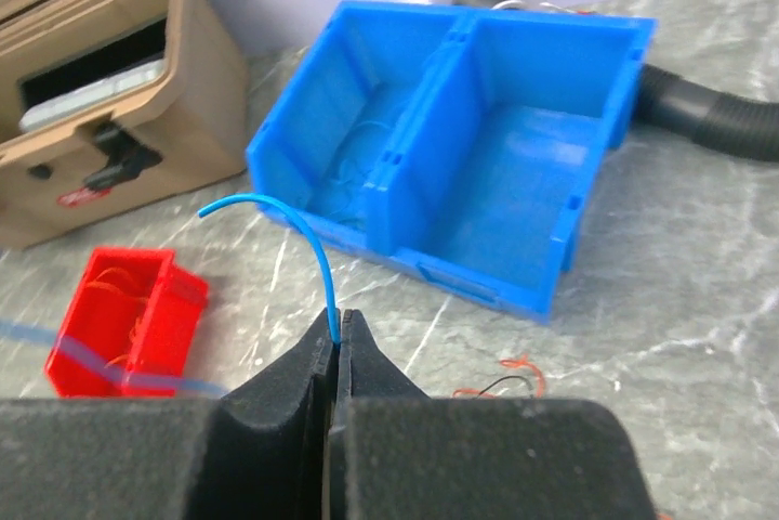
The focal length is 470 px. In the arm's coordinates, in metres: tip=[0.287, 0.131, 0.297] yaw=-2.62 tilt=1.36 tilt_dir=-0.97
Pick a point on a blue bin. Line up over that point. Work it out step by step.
Blue bin: at (440, 129)
Going straight down, the gripper lands at: (477, 429)
Gap right in the image ≈ 0.008 m (measured parallel to the ground, though from here the point appears left of the landing spot)
Gap up in the image ≈ 0.248 m
Image right, in the arm's axes = (cos(yaw), sin(yaw)) = (cos(-2.62), sin(-2.62)) = (-0.867, -0.498)
Image up, in the arm's axes = (-sin(yaw), cos(yaw)) = (0.498, -0.867)
Move = gap right × image right + gap up × image up = 0.008 × (-0.867, -0.498) + 0.248 × (0.498, -0.867) = (0.117, -0.219) m
New position = tip + move = (0.287, 0.131) + (0.117, -0.219) = (0.404, -0.088) m
Distance to move = √(0.117² + (-0.219)²) = 0.248 m
Already lined up (within 0.02 m)? 0.248 ≥ 0.02, so no
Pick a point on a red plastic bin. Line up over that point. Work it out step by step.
Red plastic bin: at (145, 340)
Going straight down, the gripper lands at: (477, 429)
Gap right in the image ≈ -0.295 m
Gap up in the image ≈ 0.084 m
Image right, in the arm's axes = (cos(yaw), sin(yaw)) = (cos(-2.62), sin(-2.62)) = (-0.867, -0.498)
Image up, in the arm's axes = (-sin(yaw), cos(yaw)) = (0.498, -0.867)
Move = gap right × image right + gap up × image up = -0.295 × (-0.867, -0.498) + 0.084 × (0.498, -0.867) = (0.298, 0.074) m
New position = tip + move = (0.287, 0.131) + (0.298, 0.074) = (0.585, 0.205) m
Distance to move = √(0.298² + 0.074²) = 0.307 m
Already lined up (within 0.02 m)? 0.307 ≥ 0.02, so no
